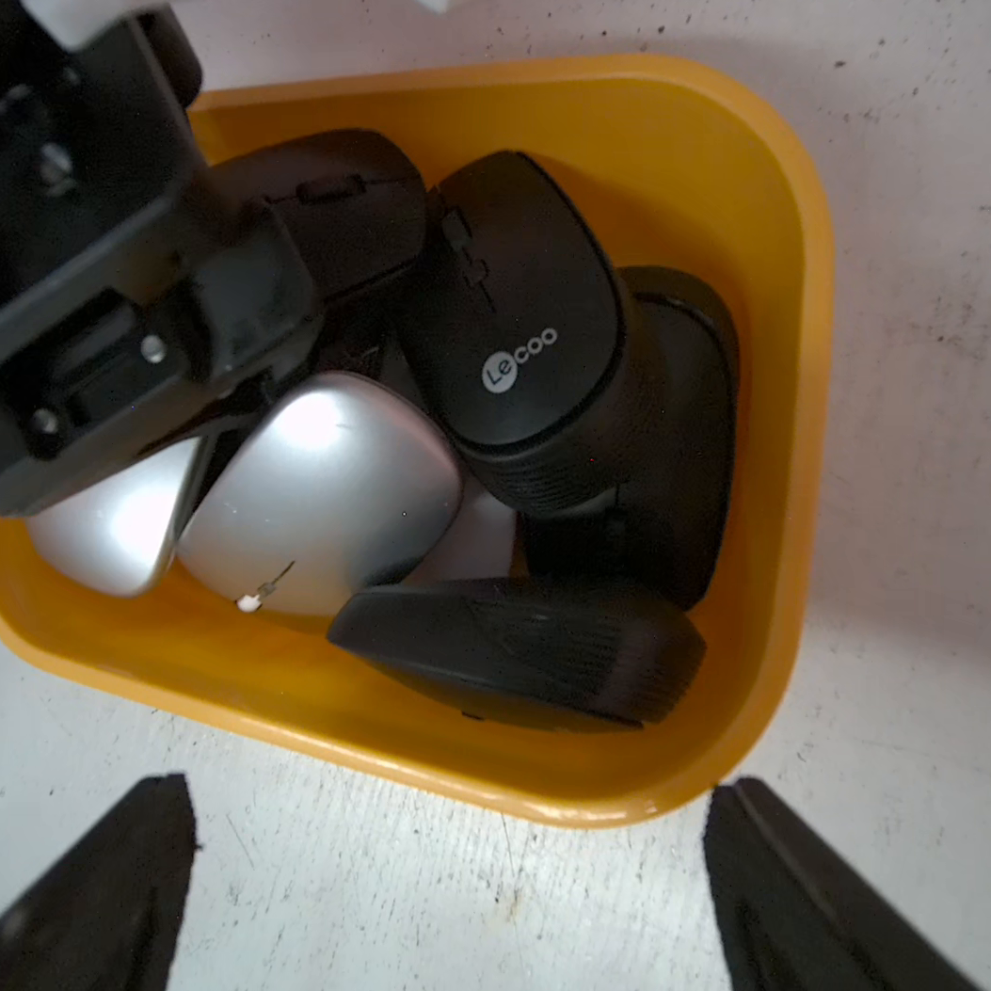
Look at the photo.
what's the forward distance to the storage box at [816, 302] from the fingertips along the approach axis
Something like 2.7 inches.
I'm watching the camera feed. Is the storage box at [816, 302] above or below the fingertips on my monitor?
The storage box at [816, 302] appears above the fingertips in the picture.
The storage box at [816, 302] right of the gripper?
Yes
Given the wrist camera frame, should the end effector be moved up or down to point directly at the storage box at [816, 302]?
Up from the camera's view.
